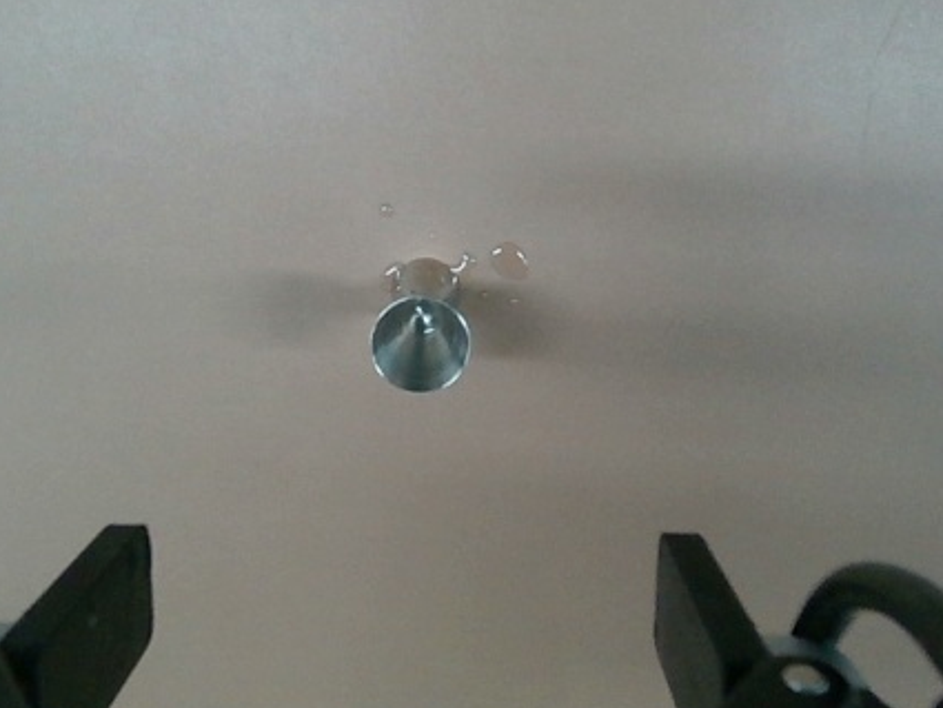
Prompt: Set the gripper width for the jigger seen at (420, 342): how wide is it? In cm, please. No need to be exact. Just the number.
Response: 5

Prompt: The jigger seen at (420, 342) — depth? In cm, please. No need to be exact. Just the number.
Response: 42

